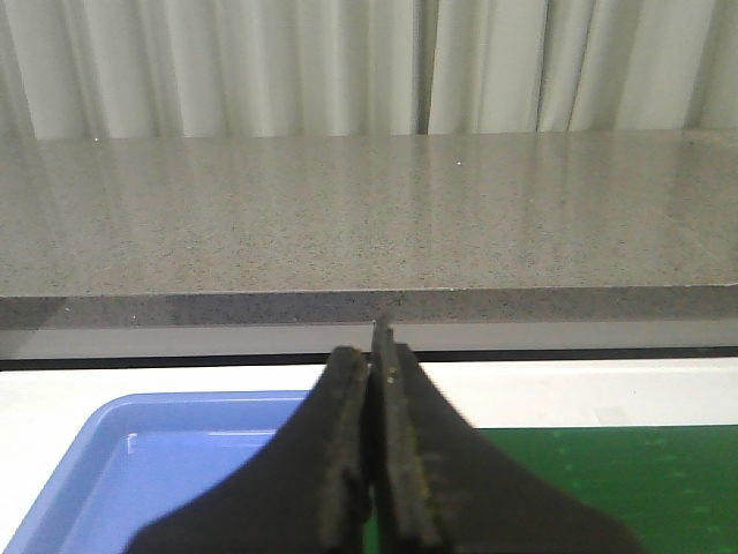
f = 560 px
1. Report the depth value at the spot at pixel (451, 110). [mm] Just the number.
1187
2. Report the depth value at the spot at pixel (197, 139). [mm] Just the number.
1170
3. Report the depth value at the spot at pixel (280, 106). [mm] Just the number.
1174
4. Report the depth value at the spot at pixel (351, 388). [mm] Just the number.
98
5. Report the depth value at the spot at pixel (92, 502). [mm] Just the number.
466
